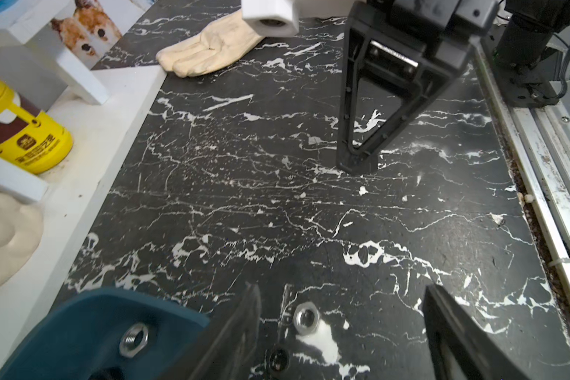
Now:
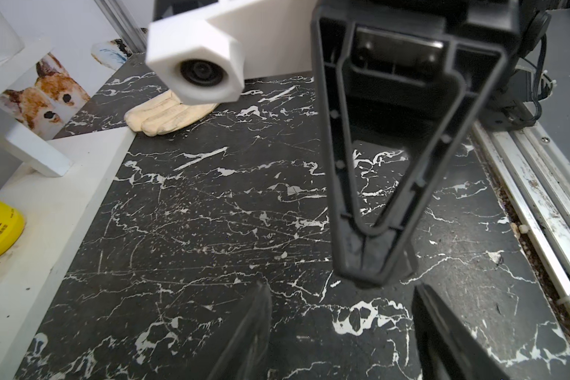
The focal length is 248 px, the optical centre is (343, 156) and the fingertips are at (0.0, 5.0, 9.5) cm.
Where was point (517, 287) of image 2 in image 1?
[514, 246]
